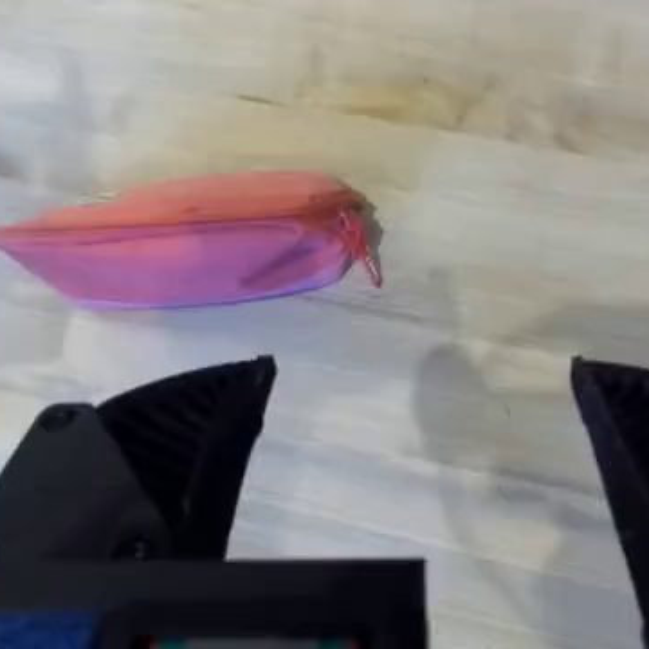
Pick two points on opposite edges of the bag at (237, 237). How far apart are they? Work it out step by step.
True size: about 22.9 cm
Endpoints: (15, 260), (376, 223)
Apparent size = sqrt((376 - 15)^2 + (260 - 223)^2) = 363 px
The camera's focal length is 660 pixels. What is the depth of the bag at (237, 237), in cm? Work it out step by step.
Depth = focal length * true size / apparent size = 660 * 22.9 / 363 = 41.6 cm
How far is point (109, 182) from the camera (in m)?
0.489
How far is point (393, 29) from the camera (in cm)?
46.6
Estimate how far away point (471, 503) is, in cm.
45.1
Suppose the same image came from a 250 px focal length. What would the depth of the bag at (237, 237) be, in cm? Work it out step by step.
Depth = focal length * true size / apparent size = 250 * 22.9 / 363 = 15.8 cm
